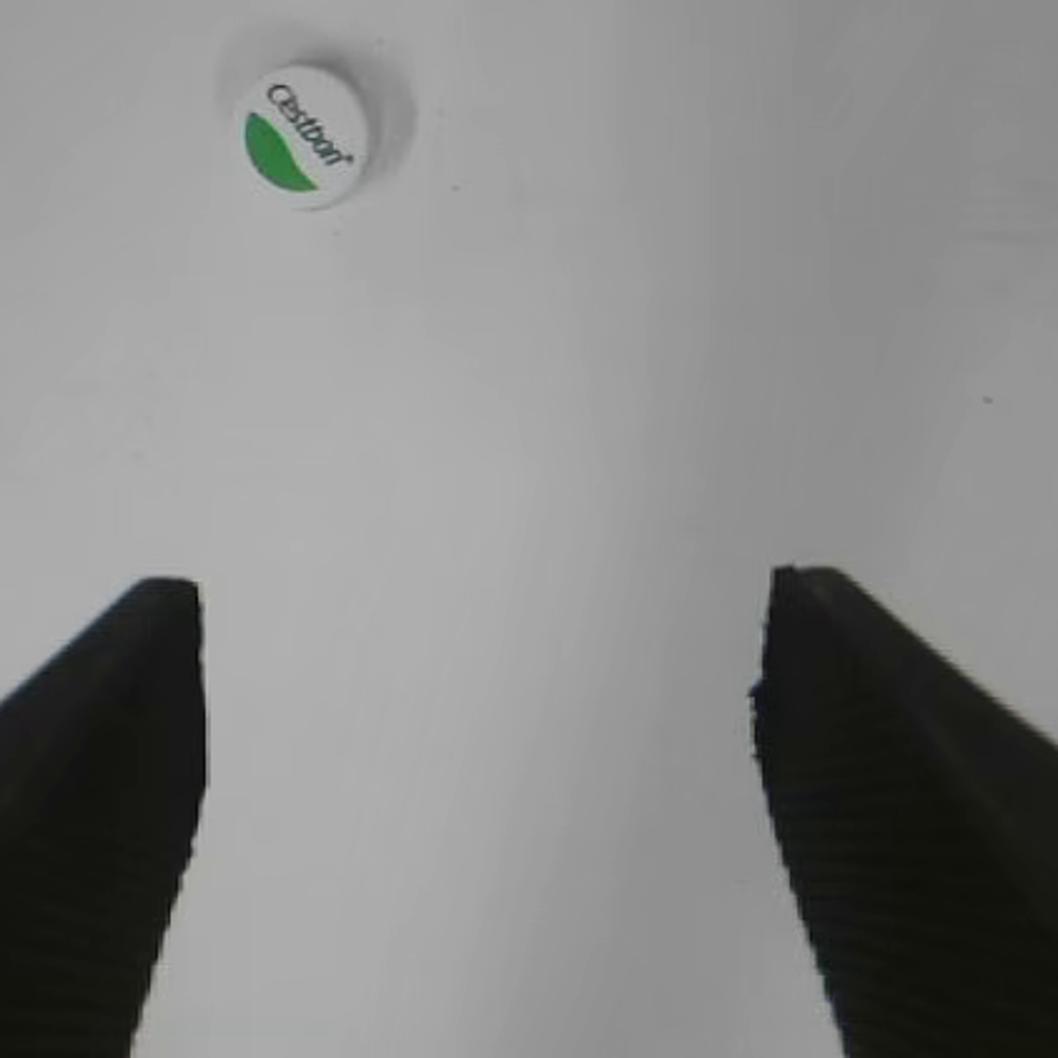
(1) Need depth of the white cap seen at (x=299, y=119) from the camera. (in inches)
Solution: 10.2 in, roughly.
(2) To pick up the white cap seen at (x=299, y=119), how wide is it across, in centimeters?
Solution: About 2.8 cm.
